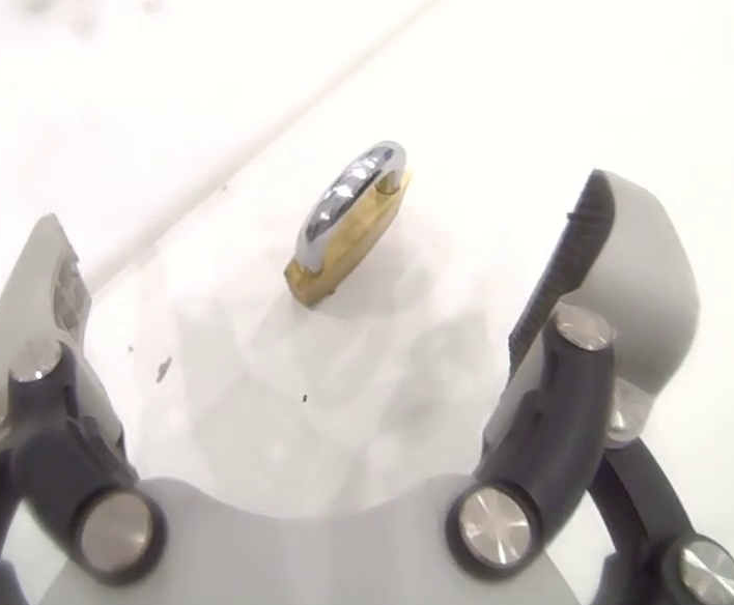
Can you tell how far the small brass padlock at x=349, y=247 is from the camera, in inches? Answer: ~5.6 inches.
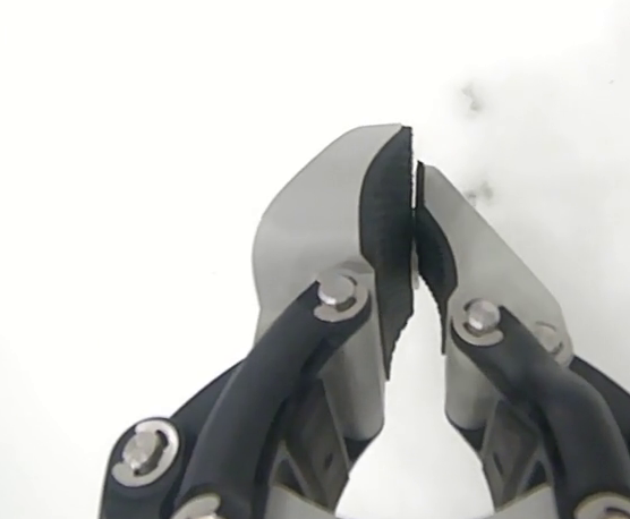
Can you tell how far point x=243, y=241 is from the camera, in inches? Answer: ~7.9 inches.
